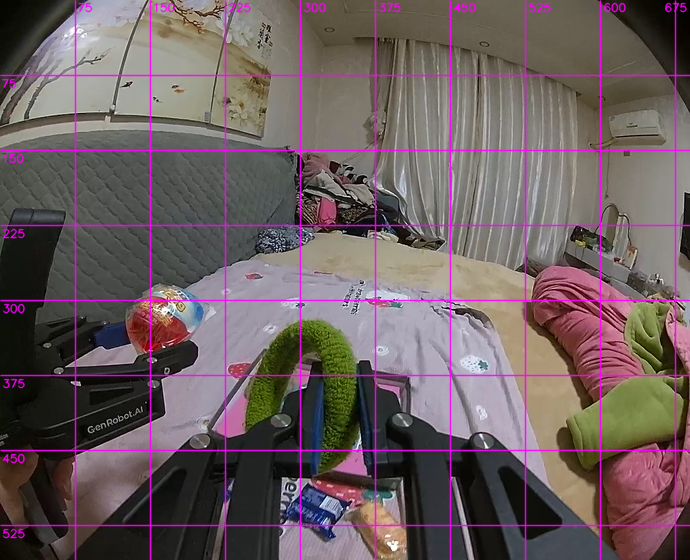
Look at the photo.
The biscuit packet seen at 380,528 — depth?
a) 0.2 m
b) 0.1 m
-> a)
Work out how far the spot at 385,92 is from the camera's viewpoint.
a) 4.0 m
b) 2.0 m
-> b)
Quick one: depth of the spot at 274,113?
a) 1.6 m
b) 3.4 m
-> a)
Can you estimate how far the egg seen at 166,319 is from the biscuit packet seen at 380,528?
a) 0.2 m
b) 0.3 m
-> b)
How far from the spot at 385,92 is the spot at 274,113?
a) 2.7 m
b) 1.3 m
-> b)
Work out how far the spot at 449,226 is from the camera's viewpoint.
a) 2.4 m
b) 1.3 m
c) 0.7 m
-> a)
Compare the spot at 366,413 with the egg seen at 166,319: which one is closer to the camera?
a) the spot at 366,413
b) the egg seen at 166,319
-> a)
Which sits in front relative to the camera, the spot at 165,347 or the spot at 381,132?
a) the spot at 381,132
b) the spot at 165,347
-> b)
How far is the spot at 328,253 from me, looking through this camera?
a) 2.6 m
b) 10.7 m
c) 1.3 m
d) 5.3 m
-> c)
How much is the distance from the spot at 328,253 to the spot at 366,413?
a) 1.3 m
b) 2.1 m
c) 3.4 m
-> a)
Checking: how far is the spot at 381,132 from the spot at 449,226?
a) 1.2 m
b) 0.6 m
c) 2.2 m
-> a)
